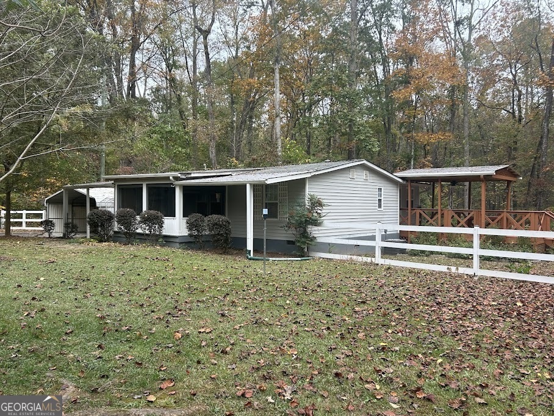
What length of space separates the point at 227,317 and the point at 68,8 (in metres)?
10.3

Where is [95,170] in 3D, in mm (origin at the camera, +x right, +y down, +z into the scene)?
(-11403, -2376, 24922)

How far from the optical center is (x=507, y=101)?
28.0m

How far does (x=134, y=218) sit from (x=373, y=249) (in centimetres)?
945

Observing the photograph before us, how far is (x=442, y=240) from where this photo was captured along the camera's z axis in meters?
16.2

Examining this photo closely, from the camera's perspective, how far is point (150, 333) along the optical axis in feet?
16.4

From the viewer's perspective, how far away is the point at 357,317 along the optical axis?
19.2ft

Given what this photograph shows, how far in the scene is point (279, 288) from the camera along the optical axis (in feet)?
24.7

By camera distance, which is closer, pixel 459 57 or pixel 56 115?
pixel 56 115

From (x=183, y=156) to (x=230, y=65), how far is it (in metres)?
8.19

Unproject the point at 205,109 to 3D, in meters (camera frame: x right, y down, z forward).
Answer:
(-5.41, -7.41, 29.94)

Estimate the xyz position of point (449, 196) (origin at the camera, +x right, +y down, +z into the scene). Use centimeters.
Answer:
(1057, -71, 2423)

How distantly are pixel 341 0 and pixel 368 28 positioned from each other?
2964 mm

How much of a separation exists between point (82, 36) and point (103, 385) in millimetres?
9562

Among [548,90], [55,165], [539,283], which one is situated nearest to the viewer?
[539,283]

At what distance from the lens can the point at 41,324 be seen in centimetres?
512

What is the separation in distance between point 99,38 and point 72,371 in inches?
445

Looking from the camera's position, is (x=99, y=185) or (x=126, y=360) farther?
(x=99, y=185)

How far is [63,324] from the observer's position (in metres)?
5.16

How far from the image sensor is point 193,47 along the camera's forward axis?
27.1 metres

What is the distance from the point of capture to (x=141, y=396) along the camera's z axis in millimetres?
3535

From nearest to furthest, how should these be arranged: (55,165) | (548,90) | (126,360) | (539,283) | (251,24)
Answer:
(126,360), (539,283), (55,165), (548,90), (251,24)

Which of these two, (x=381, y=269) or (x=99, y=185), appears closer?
(x=381, y=269)
